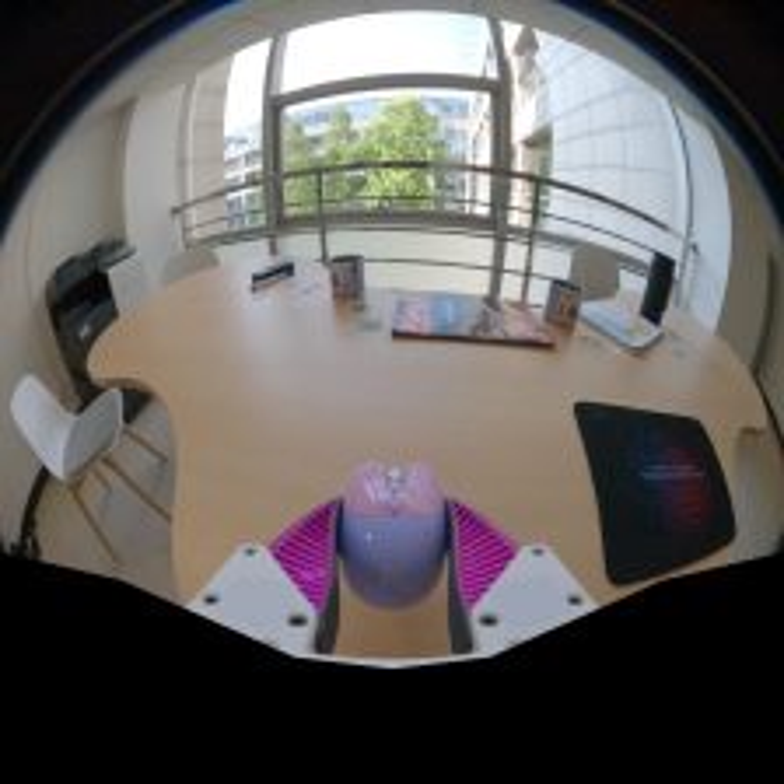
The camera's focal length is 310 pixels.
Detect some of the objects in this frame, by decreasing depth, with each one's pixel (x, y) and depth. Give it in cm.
white chair: [194, 260], 124.3 cm
white chair: [593, 267], 116.2 cm
black stapler: [278, 271], 77.0 cm
mug: [348, 274], 57.5 cm
magazine: [607, 316], 57.4 cm
magazine: [418, 313], 54.8 cm
mug: [565, 299], 48.8 cm

